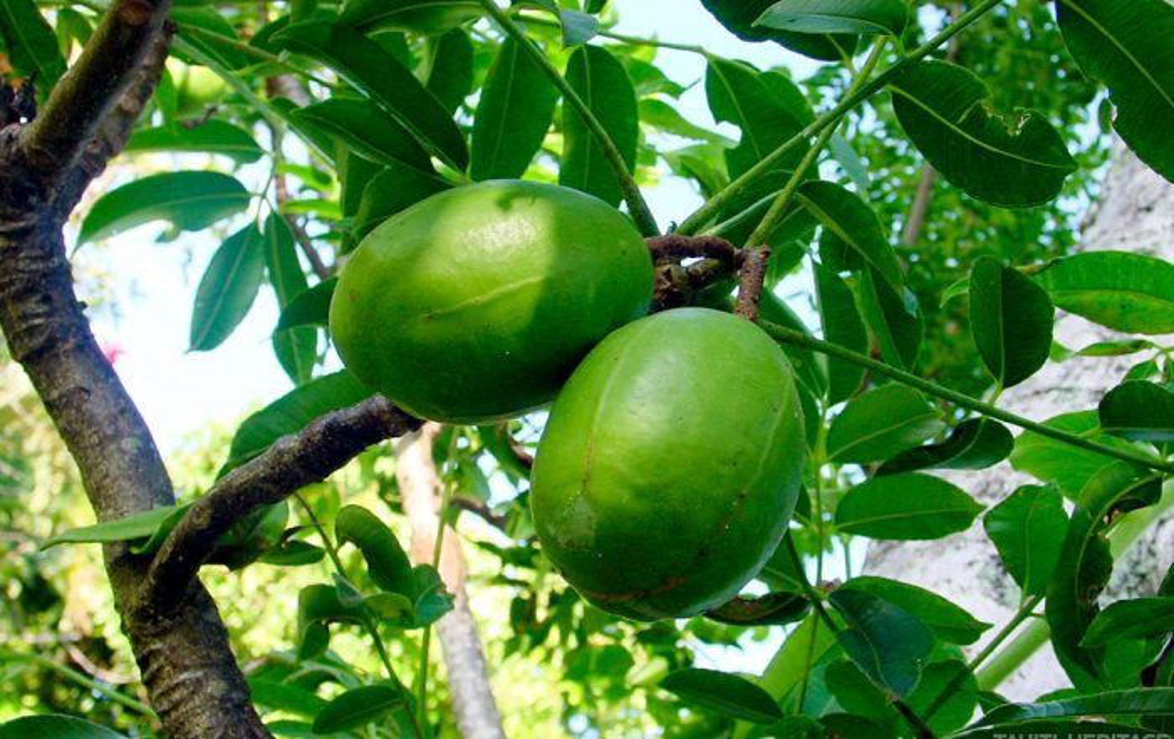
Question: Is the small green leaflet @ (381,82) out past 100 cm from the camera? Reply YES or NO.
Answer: NO

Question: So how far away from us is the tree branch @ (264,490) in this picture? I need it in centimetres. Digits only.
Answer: 45.6

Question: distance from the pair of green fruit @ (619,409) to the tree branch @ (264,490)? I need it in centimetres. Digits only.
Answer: 10.7

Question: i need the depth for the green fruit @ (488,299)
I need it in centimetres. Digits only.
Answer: 41.9

